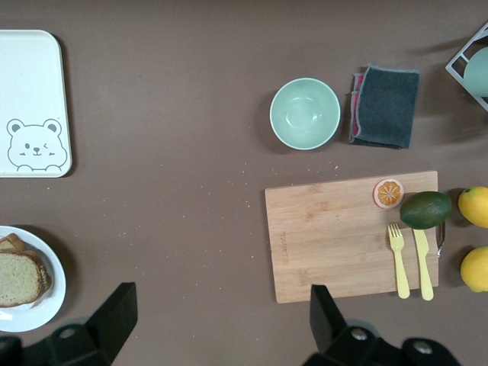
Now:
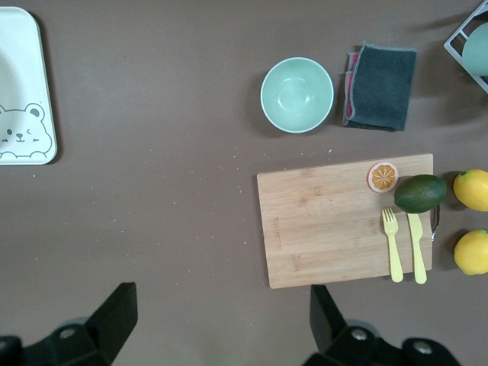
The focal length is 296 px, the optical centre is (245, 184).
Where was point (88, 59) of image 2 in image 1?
[104, 78]
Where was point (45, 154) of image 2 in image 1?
[60, 167]
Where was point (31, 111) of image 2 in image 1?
[49, 127]
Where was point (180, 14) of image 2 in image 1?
[193, 36]
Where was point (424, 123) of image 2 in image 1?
[428, 141]
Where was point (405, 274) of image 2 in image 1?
[411, 290]
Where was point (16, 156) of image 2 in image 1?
[32, 169]
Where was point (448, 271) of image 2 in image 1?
[455, 288]
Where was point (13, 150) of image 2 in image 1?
[29, 163]
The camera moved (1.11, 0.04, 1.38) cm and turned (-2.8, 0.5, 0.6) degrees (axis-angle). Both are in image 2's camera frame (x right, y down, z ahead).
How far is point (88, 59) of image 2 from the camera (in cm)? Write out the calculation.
Match in image 1: (104, 78)
Lens distortion: small
With the camera's turn undone = (104, 78) rotated by (2.8, -0.5, -0.6) degrees = (97, 62)
Parallax in x = 97 - 88 = 9 px, too small to triangulate
Estimated depth ≈ 52.7 cm
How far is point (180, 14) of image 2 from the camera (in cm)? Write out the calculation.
Match in image 1: (193, 36)
Lens distortion: small
With the camera's turn undone = (193, 36) rotated by (2.8, -0.5, -0.6) degrees = (187, 18)
Parallax in x = 187 - 180 = 7 px, too small to triangulate
Estimated depth ≈ 51.1 cm
